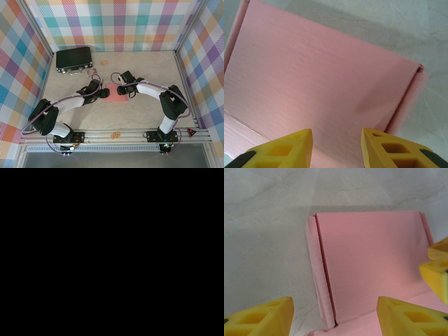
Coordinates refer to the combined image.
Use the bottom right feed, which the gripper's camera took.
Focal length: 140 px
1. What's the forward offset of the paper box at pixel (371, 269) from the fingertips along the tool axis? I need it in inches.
around 1.9 in
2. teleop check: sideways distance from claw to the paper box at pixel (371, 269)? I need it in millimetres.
right: 36 mm
